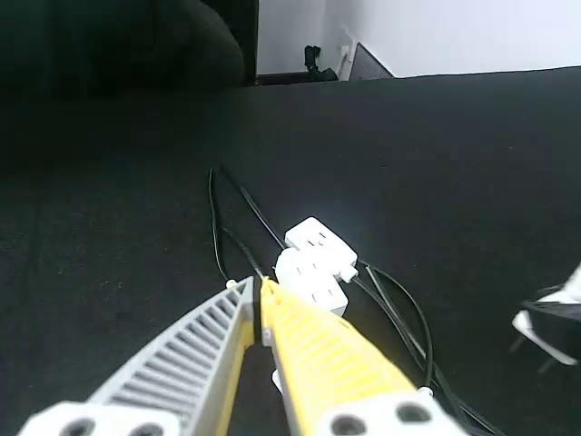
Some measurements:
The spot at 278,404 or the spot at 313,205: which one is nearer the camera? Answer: The spot at 278,404
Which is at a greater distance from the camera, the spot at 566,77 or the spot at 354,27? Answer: The spot at 354,27
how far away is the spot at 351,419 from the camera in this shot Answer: 2.8 inches
